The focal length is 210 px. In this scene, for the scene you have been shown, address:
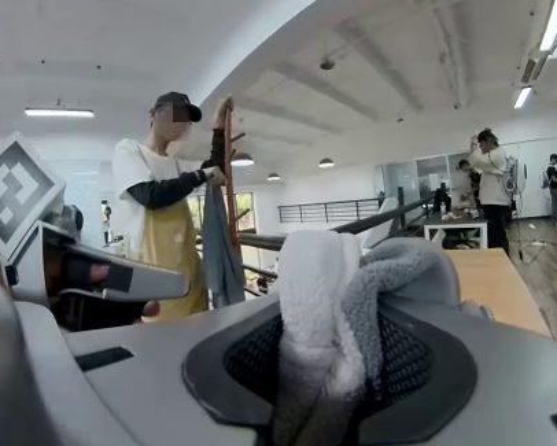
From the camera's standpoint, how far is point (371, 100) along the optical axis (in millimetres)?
4222

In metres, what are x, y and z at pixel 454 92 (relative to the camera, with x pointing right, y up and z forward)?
(3.859, 2.912, 2.974)

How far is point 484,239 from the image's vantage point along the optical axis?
1.535 m

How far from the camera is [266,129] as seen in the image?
18.576ft

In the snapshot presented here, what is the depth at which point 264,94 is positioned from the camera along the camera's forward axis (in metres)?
4.046

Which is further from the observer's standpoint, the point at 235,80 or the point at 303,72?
the point at 303,72

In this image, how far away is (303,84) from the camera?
3614 millimetres

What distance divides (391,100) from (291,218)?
17.661 ft

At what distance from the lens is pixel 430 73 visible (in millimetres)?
2716

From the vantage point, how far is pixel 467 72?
7.537 ft

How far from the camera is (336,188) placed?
6.838 metres

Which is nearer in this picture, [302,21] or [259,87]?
[302,21]

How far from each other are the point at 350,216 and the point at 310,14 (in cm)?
654.9

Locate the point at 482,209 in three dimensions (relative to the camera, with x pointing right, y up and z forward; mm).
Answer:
(2394, 81, 1721)

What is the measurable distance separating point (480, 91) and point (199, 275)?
6306 mm

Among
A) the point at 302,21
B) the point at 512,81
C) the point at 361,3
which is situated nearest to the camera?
the point at 361,3

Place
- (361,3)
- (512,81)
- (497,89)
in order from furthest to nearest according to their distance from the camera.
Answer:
(497,89) > (512,81) > (361,3)

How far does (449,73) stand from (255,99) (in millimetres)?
4184

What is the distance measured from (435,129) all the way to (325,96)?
3.430 metres

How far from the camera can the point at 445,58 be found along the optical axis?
6.754ft

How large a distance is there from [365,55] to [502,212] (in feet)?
10.130

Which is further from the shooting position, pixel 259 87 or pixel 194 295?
pixel 259 87

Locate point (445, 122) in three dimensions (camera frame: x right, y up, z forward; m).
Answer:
(4.556, 2.748, 4.103)
